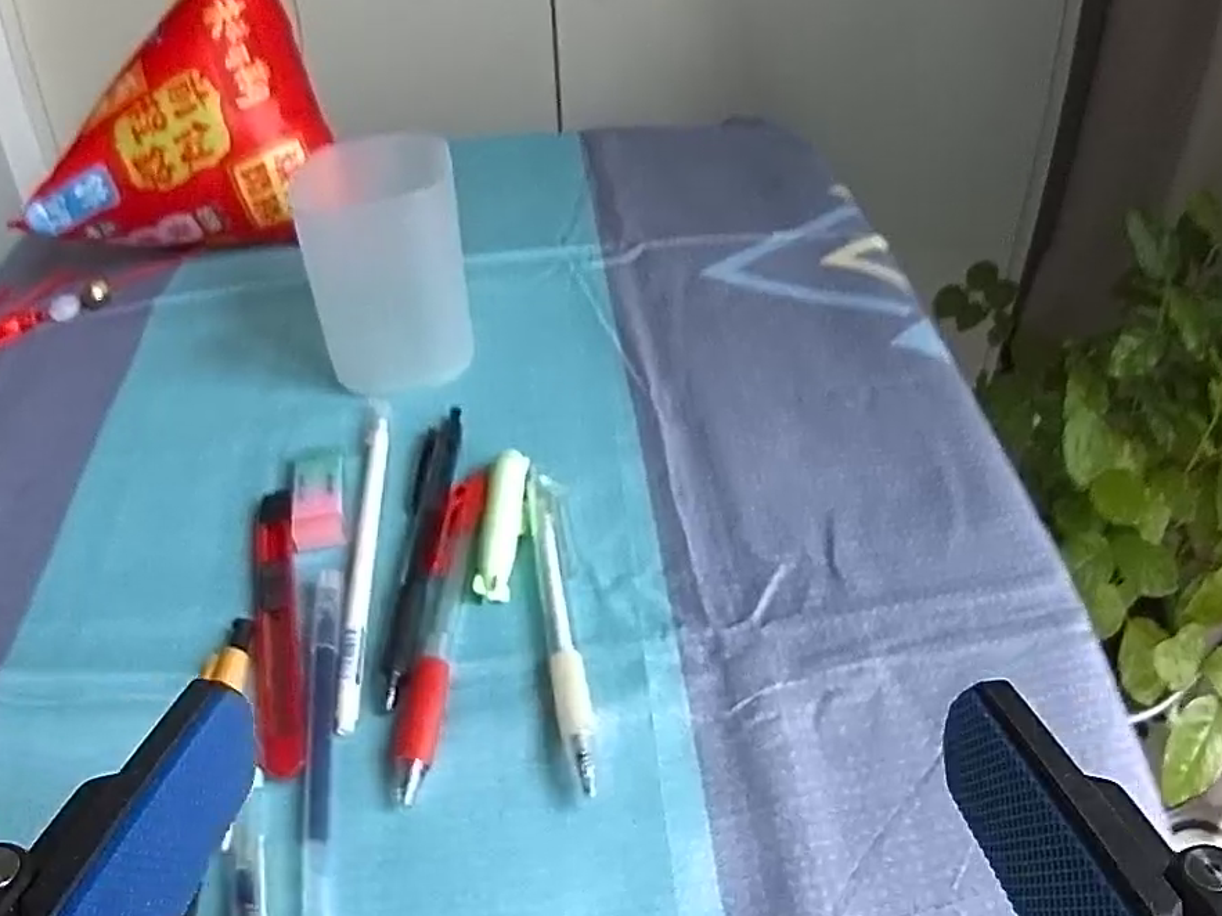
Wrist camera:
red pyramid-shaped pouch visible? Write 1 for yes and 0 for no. 1
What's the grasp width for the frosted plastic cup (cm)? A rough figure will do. 7
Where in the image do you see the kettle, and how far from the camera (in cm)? not in frame
